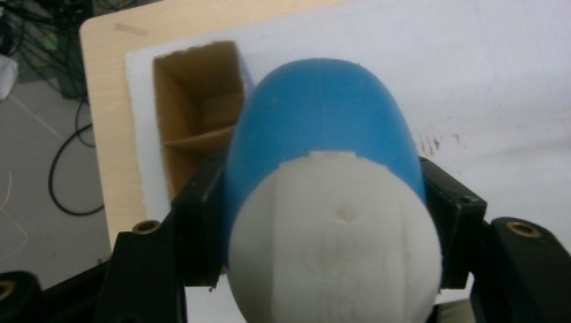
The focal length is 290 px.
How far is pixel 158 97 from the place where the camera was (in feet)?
1.081

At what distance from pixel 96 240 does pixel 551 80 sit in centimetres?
147.3

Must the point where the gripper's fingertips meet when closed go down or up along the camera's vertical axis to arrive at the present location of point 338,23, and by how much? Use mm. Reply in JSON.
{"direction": "up", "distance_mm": 237}

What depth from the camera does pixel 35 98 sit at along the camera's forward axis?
126.4 centimetres

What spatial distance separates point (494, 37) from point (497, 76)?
6.4 cm

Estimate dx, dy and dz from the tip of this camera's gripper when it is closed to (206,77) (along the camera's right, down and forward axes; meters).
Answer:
(-0.119, -0.125, 0.291)

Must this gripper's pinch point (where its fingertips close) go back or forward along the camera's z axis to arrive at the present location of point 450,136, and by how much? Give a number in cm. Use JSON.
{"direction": "forward", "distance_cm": 34.2}

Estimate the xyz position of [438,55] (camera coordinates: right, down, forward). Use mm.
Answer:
(245, -170, 467)

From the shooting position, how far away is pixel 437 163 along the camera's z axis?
0.453 metres

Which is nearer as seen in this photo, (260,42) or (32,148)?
(260,42)

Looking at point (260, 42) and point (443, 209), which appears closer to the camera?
point (443, 209)

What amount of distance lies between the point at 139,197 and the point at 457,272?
0.525 metres

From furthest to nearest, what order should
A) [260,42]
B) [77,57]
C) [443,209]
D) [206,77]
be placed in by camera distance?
[77,57] > [260,42] > [206,77] > [443,209]

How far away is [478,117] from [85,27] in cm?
70.6

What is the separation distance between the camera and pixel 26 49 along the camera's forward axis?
4.074 feet

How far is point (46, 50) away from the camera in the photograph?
1229 mm

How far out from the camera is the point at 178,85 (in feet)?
1.285

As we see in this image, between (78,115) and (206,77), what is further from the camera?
(78,115)

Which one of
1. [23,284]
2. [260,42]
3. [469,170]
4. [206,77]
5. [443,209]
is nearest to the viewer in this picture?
[23,284]

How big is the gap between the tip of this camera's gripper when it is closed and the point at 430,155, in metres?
0.405

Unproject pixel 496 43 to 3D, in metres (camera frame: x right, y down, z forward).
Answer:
(0.335, -0.188, 0.461)

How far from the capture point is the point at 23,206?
123.3 cm

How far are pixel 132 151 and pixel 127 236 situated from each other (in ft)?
1.655

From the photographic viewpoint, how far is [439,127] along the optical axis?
0.458 metres

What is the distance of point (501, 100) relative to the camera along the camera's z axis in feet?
1.489

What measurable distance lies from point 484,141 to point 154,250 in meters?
0.516

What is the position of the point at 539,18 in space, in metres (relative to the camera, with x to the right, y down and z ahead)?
(0.400, -0.227, 0.459)
